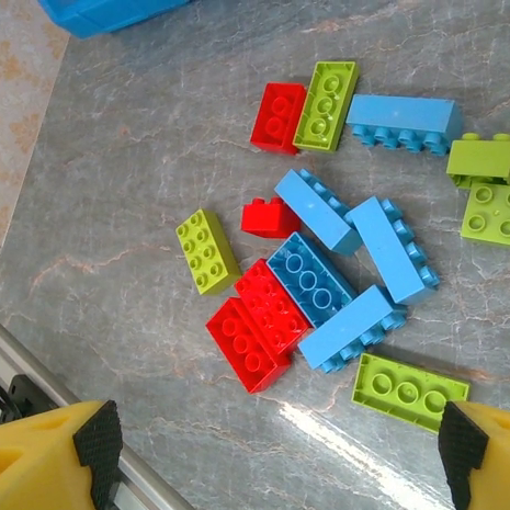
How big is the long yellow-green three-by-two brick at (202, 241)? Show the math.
Actual span ~ 6.8 cm
Endpoints: (192, 214), (222, 290)
Span in the image = sqrt((222 - 192)**2 + (290 - 214)**2) = 82 px
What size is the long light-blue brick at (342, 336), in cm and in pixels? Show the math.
Actual span ~ 6.3 cm
Endpoints: (308, 361), (391, 302)
Span in the image = sqrt((391 - 308)**2 + (361 - 302)**2) = 102 px
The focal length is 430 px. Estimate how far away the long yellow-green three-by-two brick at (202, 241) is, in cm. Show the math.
Depth = focal length * actual span / span in the image = 430 * 6.8 / 82 = 35.7 cm
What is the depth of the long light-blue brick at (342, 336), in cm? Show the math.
Depth = focal length * actual span / span in the image = 430 * 6.3 / 102 = 26.6 cm
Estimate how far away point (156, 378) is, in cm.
37.6
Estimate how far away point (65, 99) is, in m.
0.52
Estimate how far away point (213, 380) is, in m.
0.34
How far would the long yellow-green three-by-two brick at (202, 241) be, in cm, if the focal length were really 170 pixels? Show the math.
Depth = focal length * actual span / span in the image = 170 * 6.8 / 82 = 14.1 cm
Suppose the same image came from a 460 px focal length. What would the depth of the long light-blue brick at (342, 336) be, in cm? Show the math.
Depth = focal length * actual span / span in the image = 460 * 6.3 / 102 = 28.4 cm
